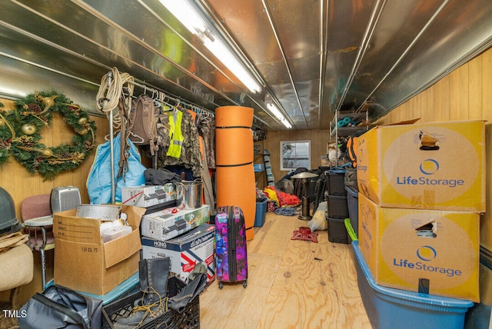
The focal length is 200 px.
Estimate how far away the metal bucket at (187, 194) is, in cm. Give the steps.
Endpoints: (189, 180), (189, 209)
Actual size ≈ 29.8 cm
Size in pixels = 209 - 180 = 29 px
Distance = focal length · actual size / size in pixels = 200 · 29.8 / 29 = 205.5 cm
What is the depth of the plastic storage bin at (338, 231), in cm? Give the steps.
Endpoints: (338, 218), (338, 243)
Actual size ≈ 32.9 cm
Size in pixels = 243 - 218 = 25 px
Distance = focal length · actual size / size in pixels = 200 · 32.9 / 25 = 263.2 cm
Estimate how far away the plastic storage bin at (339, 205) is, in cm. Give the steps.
Endpoints: (337, 195), (337, 219)
Actual size ≈ 31.0 cm
Size in pixels = 219 - 195 = 24 px
Distance = focal length · actual size / size in pixels = 200 · 31.0 / 24 = 258.3 cm
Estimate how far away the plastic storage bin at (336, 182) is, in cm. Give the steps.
Endpoints: (336, 169), (336, 195)
Actual size ≈ 35.0 cm
Size in pixels = 195 - 169 = 26 px
Distance = focal length · actual size / size in pixels = 200 · 35.0 / 26 = 269.2 cm
